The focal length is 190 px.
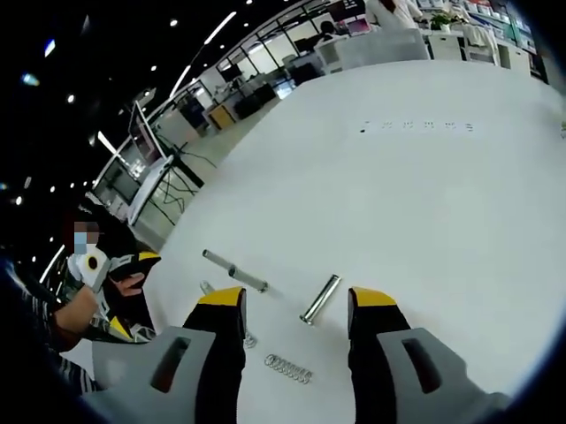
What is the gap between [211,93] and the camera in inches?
167.02

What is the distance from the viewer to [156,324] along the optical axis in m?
0.29

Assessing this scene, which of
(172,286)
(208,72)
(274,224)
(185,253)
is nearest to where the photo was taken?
(274,224)

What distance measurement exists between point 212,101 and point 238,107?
0.94m

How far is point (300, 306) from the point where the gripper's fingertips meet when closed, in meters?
0.08

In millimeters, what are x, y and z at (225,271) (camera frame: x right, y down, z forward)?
(-108, 104, 286)

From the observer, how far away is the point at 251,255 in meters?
0.28

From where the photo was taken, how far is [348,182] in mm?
271

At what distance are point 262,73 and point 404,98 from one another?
5.14 meters

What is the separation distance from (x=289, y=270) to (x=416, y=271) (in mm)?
150

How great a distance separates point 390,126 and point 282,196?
251 millimetres

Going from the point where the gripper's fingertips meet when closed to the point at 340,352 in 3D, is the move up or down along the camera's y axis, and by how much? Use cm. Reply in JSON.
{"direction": "down", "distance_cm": 7.7}

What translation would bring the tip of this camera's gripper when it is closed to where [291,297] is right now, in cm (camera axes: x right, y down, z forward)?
(-0.2, 4.2, 7.8)

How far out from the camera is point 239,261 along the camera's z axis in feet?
0.93

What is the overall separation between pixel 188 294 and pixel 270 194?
256mm

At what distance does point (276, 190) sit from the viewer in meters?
0.35

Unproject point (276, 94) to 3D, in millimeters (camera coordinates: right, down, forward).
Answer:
(-358, -3003, 4231)

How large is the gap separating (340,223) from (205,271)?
0.26m

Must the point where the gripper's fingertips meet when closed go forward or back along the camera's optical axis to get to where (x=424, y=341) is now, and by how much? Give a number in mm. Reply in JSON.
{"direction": "back", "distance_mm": 82}

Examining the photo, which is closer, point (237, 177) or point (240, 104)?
point (237, 177)

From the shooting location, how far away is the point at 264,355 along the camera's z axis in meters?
0.17

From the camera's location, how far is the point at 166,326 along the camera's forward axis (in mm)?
270

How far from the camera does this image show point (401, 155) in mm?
245

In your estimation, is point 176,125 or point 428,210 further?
point 176,125

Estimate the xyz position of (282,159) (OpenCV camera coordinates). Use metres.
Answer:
(-0.017, -0.113, 0.416)

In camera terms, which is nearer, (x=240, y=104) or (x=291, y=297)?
(x=291, y=297)

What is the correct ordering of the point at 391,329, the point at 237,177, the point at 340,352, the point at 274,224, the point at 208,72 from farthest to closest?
the point at 208,72
the point at 237,177
the point at 274,224
the point at 340,352
the point at 391,329
